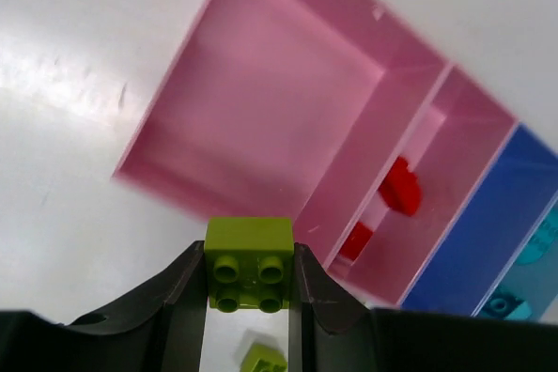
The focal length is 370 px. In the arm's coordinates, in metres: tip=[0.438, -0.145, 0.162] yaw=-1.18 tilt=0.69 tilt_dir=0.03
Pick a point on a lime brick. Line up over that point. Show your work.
Lime brick: pixel (249, 250)
Going straight down, the gripper lands at: (242, 252)
Gap right in the picture ~ -0.002 m
Gap up in the picture ~ 0.007 m
Picture right, in the arm's axes = (cos(yaw), sin(yaw)) = (cos(-1.18), sin(-1.18)) = (0.381, -0.925)
Picture up, in the arm's axes = (-sin(yaw), cos(yaw)) = (0.925, 0.381)
Move = gap right * picture right + gap up * picture up = -0.002 * (0.381, -0.925) + 0.007 * (0.925, 0.381) = (0.006, 0.005) m
New position = tip + move = (0.438, -0.145) + (0.006, 0.005) = (0.444, -0.140) m
Length of the move = sqrt(0.006**2 + 0.005**2) = 0.008 m
Lined up before the move (within 0.02 m)? 0.008 < 0.02, so yes
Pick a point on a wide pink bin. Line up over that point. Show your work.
Wide pink bin: pixel (276, 104)
Going straight down, the gripper lands at: (242, 252)
Gap right in the picture ~ 0.063 m
Gap up in the picture ~ 0.063 m
Picture right, in the arm's axes = (cos(yaw), sin(yaw)) = (cos(-1.18), sin(-1.18)) = (0.381, -0.925)
Picture up, in the arm's axes = (-sin(yaw), cos(yaw)) = (0.925, 0.381)
Move = gap right * picture right + gap up * picture up = 0.063 * (0.381, -0.925) + 0.063 * (0.925, 0.381) = (0.082, -0.034) m
New position = tip + move = (0.438, -0.145) + (0.082, -0.034) = (0.520, -0.179) m
Length of the move = sqrt(0.082**2 + (-0.034)**2) = 0.089 m
Lined up before the move (within 0.02 m)? 0.089 >= 0.02, so no
